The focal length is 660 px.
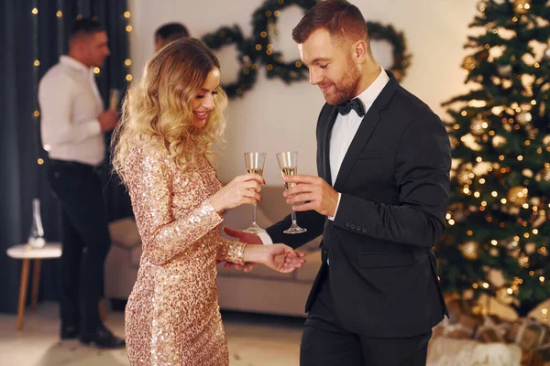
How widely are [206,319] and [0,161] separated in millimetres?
3649

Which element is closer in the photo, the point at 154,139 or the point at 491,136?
the point at 154,139

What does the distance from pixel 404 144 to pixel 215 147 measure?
160 inches

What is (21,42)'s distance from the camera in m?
5.21

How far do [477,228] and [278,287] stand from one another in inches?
58.2

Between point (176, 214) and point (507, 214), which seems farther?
point (507, 214)

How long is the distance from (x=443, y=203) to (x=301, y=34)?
715 millimetres

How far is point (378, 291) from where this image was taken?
2045mm

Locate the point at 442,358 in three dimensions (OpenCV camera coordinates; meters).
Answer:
(0.99, 1.03, 3.88)

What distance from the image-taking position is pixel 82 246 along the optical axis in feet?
14.9

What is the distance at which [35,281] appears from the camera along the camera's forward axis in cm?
524

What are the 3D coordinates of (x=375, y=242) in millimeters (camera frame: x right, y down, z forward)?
(315, 185, 2066)

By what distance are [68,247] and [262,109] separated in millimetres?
2137

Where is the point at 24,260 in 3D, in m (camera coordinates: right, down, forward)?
(-1.83, 0.57, 4.81)

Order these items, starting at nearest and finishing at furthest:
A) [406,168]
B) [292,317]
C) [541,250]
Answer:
[406,168] → [541,250] → [292,317]

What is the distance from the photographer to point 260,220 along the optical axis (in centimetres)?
513

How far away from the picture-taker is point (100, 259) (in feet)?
14.2

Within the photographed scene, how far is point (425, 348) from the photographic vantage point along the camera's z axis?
2.12 meters

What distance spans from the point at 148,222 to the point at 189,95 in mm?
425

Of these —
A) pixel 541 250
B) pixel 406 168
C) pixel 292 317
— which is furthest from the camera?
pixel 292 317

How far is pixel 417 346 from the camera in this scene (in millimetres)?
2076

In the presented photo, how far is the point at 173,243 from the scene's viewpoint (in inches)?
77.9
